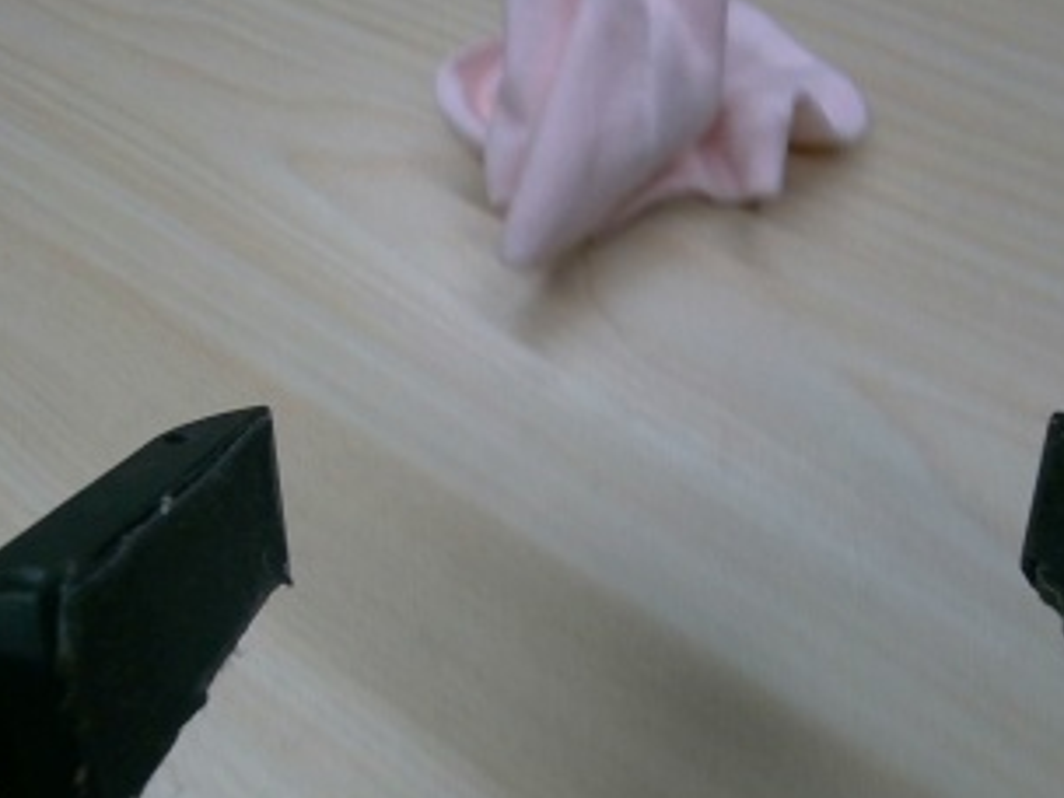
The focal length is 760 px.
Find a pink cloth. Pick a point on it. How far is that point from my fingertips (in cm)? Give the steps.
Where the fingertips would meet: pixel (643, 428), depth ≈ 11.2 cm
Pink cloth: pixel (642, 96), depth ≈ 16.8 cm
Forward = object depth - fingertip depth = 16.8 - 11.2 = 5.6 cm
Right of the fingertips ≈ 0.4 cm
Down from the fingertips ≈ -7.0 cm
Total distance = √(forward² + right² + down²) = √(5.6² + 0.4² + (-7.0)²) = 9.0 cm
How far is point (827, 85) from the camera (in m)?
0.202
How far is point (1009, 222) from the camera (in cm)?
18.7
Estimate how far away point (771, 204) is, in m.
0.193
